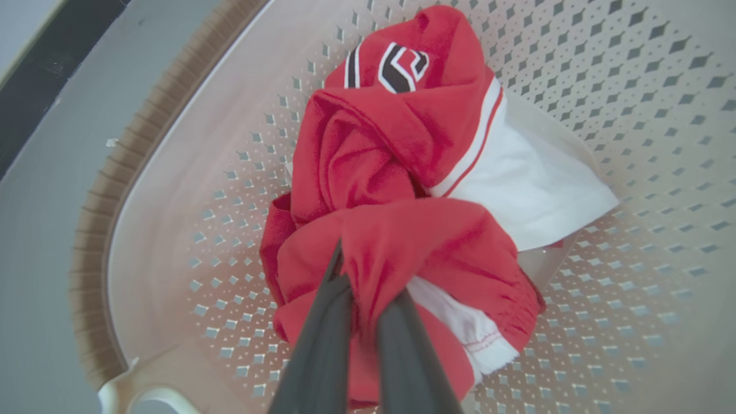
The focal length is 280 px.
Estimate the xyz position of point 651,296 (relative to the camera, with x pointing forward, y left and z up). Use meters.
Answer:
(0.117, -0.126, -0.043)

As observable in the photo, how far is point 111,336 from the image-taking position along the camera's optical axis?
0.383 ft

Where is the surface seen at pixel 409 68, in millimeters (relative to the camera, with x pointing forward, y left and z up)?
(141, -22, 66)

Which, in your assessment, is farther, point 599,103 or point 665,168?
point 599,103

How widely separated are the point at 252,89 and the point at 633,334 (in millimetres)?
210

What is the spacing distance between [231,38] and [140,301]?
0.133 m

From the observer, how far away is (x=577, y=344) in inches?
5.37

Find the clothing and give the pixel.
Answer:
[390, 144]

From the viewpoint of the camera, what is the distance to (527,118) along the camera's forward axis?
0.193m

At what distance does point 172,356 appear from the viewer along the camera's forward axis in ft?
0.450

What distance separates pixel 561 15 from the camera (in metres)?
0.138

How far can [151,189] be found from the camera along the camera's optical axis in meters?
0.128

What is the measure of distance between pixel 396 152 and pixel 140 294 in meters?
0.144

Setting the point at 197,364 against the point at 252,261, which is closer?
the point at 197,364

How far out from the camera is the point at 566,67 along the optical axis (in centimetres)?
15.5

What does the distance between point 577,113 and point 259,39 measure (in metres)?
0.186

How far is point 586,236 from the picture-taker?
6.84 inches

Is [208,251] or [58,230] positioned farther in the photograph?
[58,230]
